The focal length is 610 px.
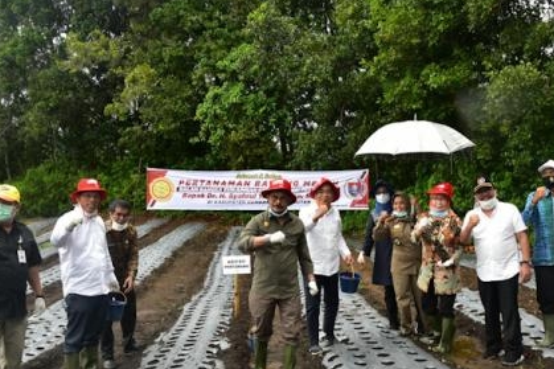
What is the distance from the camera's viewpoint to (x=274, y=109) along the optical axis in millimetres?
18801

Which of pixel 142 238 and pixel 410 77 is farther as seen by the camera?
pixel 142 238

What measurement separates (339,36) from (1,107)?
18129 mm

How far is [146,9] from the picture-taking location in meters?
23.5

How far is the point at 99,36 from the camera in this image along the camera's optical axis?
23.5m

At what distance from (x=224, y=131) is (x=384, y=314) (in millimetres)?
12918

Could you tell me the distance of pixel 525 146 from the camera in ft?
37.9

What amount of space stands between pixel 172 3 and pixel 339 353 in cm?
1930

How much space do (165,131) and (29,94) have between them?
767 cm

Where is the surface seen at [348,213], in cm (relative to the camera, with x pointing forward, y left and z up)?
(1714, -201, -82)

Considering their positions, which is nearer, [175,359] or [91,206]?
[91,206]

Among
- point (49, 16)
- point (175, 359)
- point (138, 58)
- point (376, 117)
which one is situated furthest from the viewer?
point (49, 16)

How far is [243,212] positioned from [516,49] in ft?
35.3

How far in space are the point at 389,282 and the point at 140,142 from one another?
19.3 m

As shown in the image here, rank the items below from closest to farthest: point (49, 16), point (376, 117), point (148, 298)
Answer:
point (148, 298) → point (376, 117) → point (49, 16)

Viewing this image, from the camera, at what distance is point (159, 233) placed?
1808cm

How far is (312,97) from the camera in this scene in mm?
18321

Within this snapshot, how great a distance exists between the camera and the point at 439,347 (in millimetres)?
5275

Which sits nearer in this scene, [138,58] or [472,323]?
[472,323]

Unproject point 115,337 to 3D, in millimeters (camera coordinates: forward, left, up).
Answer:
(6692, 1757, -1675)

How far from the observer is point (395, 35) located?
42.5 feet

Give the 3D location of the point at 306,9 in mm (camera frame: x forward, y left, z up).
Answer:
(19820, -942, 5566)

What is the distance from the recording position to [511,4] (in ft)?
39.6
